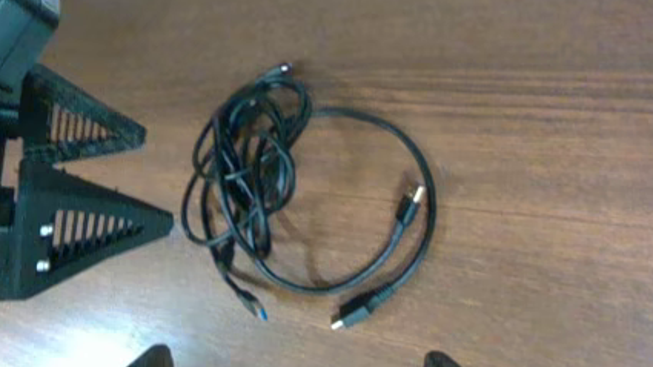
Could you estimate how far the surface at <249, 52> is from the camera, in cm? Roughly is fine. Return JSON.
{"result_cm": 48}
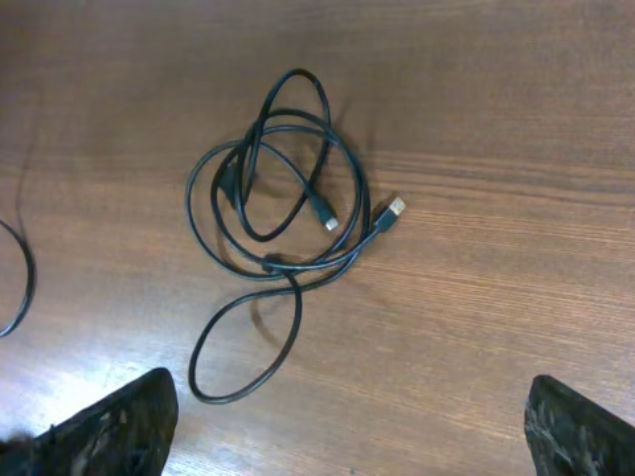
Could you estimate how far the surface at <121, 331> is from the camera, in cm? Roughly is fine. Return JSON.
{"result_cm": 48}
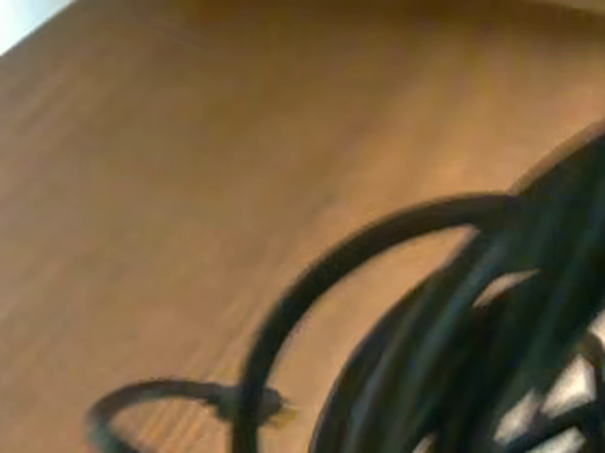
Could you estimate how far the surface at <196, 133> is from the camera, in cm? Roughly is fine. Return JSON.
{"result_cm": 69}
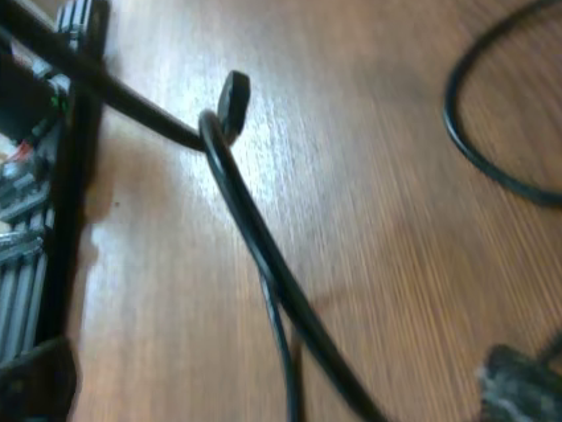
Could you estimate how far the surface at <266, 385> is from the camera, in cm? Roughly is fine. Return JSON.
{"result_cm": 22}
